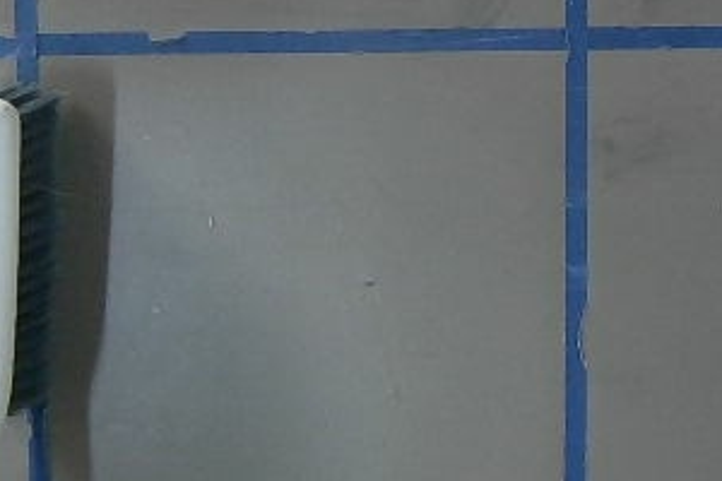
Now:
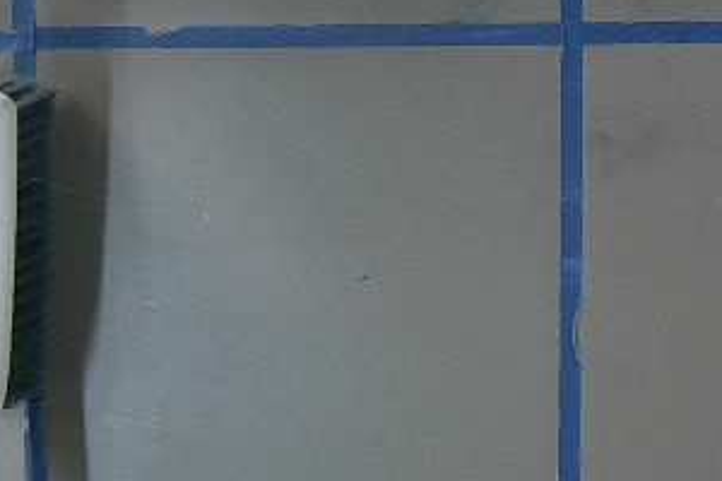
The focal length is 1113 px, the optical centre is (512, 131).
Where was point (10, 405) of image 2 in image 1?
[14, 413]
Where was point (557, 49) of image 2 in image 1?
[562, 54]
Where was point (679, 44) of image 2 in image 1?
[685, 49]
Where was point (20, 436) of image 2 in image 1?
[24, 444]
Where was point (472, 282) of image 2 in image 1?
[477, 288]
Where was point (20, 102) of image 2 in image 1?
[22, 109]
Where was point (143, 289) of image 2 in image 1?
[146, 296]
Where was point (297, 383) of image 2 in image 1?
[301, 390]
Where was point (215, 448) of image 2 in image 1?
[219, 455]
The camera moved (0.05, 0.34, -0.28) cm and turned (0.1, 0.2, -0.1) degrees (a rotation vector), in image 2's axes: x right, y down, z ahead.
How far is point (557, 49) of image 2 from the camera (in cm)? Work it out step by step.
Match in image 1: (562, 54)
Lens distortion: small
Corrected for the turn = (562, 54) rotated by (-0.1, -0.2, 0.1) degrees = (558, 56)
Shift in y = 56 - 49 = 7 px, too small to triangulate
Depth ~ 49.4 cm
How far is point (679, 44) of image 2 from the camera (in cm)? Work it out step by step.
Match in image 1: (685, 49)
Lens distortion: small
Corrected for the turn = (685, 49) rotated by (-0.1, -0.2, 0.1) degrees = (681, 51)
Shift in y = 51 - 44 = 7 px, too small to triangulate
Depth ~ 49.3 cm
